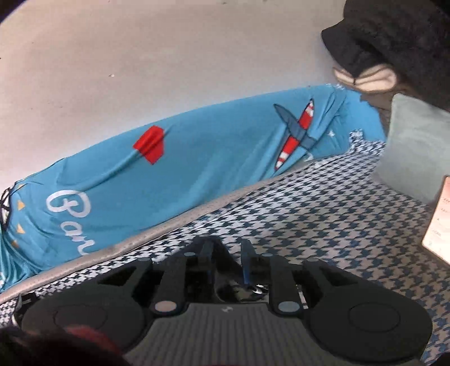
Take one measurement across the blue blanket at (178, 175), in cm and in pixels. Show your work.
True size ≈ 16.5 cm
Edge pixels: (157, 121), (191, 208)
Apparent size = sqrt((191 - 157)^2 + (208 - 121)^2) = 93 px
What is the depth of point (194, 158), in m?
0.357
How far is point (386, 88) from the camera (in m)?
0.348
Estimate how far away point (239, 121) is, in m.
0.385
